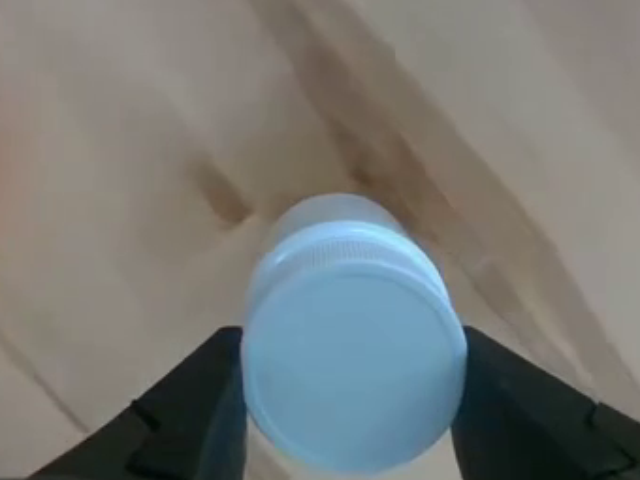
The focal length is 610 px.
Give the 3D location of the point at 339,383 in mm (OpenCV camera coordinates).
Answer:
(3, 23, 100)

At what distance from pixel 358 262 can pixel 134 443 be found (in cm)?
4.5

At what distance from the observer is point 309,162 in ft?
0.565

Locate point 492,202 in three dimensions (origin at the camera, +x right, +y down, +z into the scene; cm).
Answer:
(4.8, -1.0, 17.4)

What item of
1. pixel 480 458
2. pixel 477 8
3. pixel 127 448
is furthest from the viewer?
pixel 477 8

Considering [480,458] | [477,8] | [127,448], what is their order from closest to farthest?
[127,448], [480,458], [477,8]

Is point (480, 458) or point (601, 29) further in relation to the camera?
point (601, 29)

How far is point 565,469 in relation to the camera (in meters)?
0.066

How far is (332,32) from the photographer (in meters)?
0.166

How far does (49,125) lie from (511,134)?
12.8cm

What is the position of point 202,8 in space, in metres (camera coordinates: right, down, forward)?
(-0.032, -0.062, 0.165)

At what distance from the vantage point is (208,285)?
0.179 meters

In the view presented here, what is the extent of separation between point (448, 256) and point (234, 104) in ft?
0.242

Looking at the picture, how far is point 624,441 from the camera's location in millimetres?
65

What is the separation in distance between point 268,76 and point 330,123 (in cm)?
2.1

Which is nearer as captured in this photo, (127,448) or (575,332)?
(127,448)

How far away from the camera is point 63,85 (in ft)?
0.556

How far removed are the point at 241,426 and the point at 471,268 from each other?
0.102 meters

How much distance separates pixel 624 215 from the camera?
17.4cm

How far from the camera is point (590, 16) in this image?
16.4cm

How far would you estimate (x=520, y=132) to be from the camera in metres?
0.170

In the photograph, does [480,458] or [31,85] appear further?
[31,85]

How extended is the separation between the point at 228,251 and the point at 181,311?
23 mm
